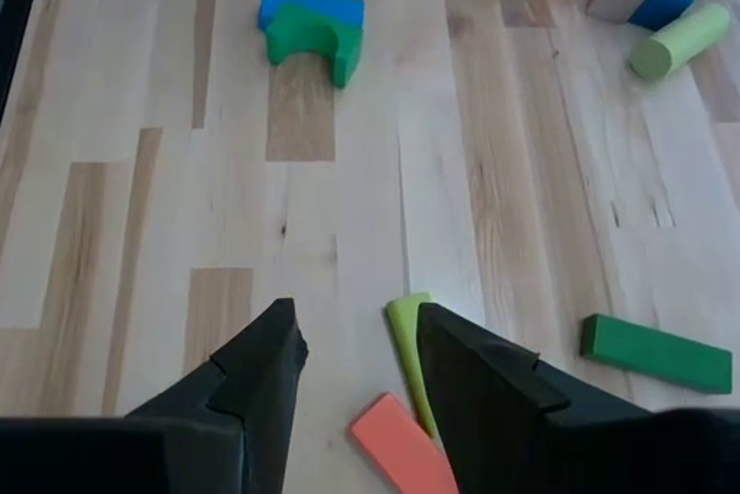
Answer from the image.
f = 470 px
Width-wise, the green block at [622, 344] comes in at 2.5cm.
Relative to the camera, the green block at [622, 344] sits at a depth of 25.8cm.
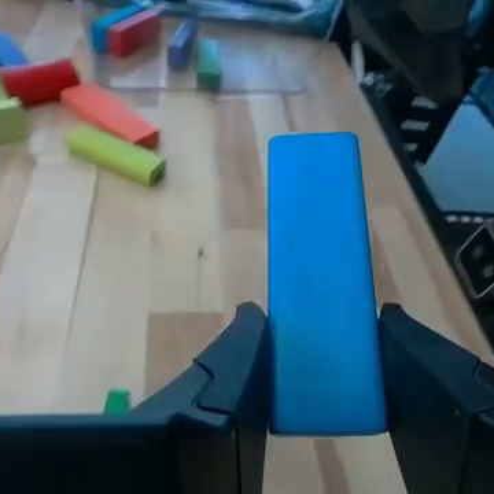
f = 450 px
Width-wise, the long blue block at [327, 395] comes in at 2.3cm.
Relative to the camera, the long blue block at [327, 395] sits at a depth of 9.1cm.
